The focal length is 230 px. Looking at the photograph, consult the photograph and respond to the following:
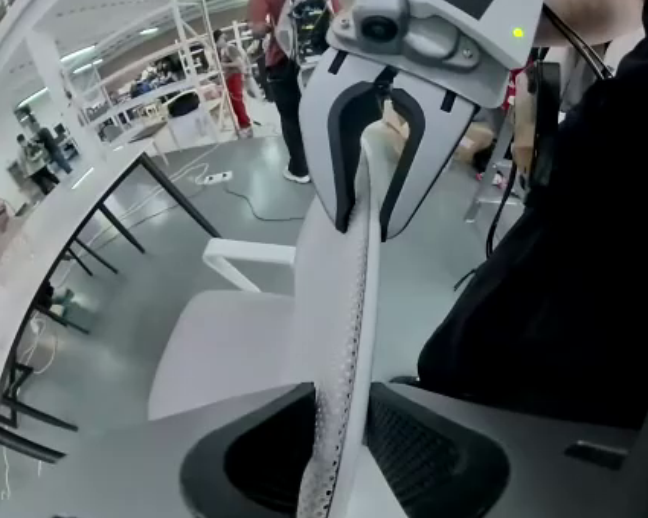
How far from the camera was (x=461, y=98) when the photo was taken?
101mm

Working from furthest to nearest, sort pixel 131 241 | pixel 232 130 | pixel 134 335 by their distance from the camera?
pixel 232 130 → pixel 131 241 → pixel 134 335

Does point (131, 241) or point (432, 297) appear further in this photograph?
point (131, 241)

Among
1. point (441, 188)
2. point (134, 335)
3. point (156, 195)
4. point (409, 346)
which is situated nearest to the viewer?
point (409, 346)

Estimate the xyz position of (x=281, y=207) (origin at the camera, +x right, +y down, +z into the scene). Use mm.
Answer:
(-297, -355, 1578)

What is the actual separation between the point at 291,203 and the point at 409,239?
83.4 centimetres

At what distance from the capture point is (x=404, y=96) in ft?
0.372

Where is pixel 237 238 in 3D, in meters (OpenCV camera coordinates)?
(-0.556, -0.134, 1.438)

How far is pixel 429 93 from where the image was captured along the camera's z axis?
0.106 metres

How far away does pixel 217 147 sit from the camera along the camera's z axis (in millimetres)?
2374

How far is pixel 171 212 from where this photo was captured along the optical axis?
68.43 inches

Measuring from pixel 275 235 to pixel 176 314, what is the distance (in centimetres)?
74.5

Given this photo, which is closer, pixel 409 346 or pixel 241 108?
pixel 409 346

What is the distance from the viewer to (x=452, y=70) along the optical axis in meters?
0.095

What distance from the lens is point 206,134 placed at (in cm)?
245.6

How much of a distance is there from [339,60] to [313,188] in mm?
1642

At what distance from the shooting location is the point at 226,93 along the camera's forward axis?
8.237 feet

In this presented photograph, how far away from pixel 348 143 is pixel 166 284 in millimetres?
1549

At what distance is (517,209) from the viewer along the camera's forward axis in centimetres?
115.0

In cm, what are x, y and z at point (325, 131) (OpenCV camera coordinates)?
(0.0, -7.6, 12.9)

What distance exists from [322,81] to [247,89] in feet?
13.509

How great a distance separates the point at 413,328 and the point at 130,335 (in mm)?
1563

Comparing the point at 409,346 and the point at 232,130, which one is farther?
the point at 232,130
